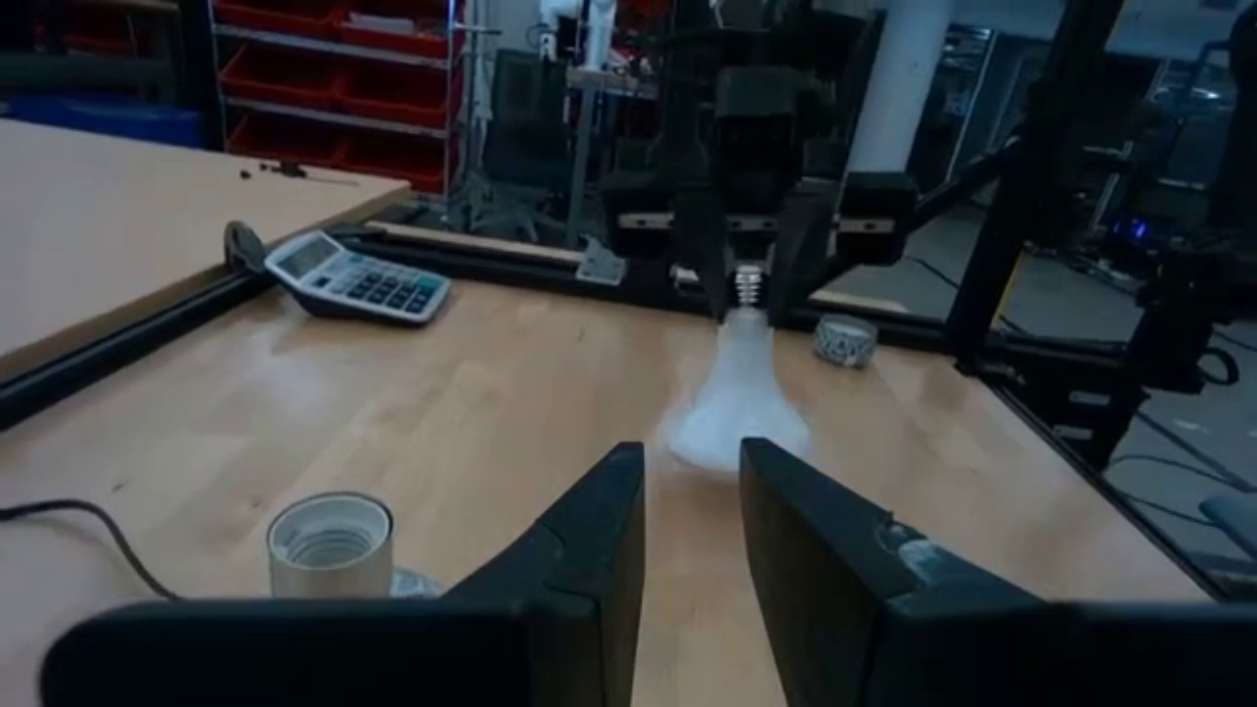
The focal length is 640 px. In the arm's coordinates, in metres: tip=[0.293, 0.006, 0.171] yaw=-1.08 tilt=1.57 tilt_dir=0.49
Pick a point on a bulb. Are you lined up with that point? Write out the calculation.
Bulb: at (739, 409)
Where the gripper would land, going straight down: below the image
Error right in the image: about 0.068 m
Error up in the image: about 0.252 m
Image right, in the arm's axes = (cos(yaw), sin(yaw)) = (cos(-1.08), sin(-1.08)) = (0.471, -0.882)
Image up, in the arm's axes = (-sin(yaw), cos(yaw)) = (0.882, 0.471)
Move = error right * image right + error up * image up = 0.068 * (0.471, -0.882) + 0.252 * (0.882, 0.471) = (0.254, 0.059) m
Target = tip + move = (0.293, 0.006) + (0.254, 0.059) = (0.547, 0.065) m
Distance to move = sqrt(0.254^2 + 0.059^2) = 0.261 m
Lined up (within 0.02 m)? 0.261 >= 0.02, so no
